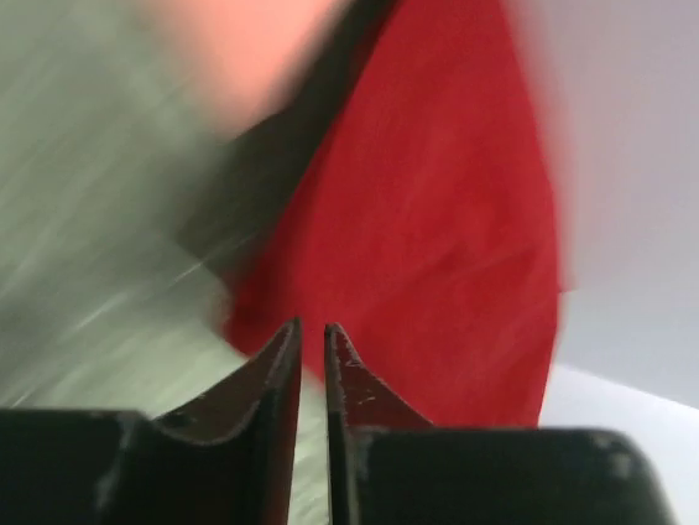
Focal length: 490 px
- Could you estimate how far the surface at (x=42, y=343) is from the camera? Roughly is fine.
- 9 in
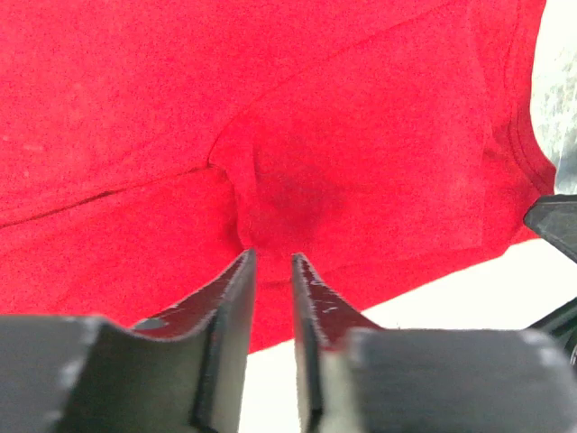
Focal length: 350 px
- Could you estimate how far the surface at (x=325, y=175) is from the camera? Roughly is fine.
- 9 in
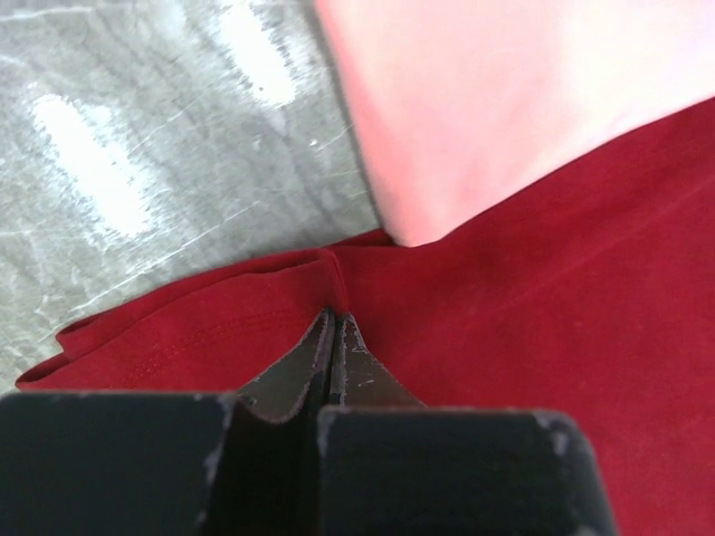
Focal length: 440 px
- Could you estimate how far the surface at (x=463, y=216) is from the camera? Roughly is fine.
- 6 in
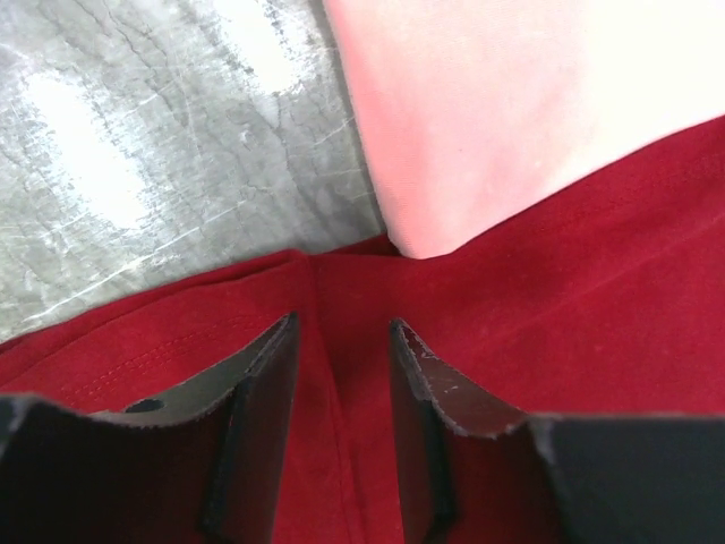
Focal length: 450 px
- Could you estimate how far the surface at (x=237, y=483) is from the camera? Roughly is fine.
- 3 in
